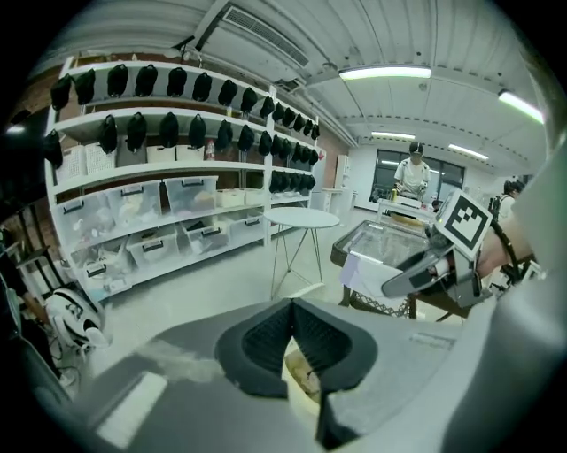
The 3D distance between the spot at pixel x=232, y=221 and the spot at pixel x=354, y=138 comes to 5.30 m.
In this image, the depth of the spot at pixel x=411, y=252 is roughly 0.51 m.
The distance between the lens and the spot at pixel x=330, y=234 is 2.36 m.
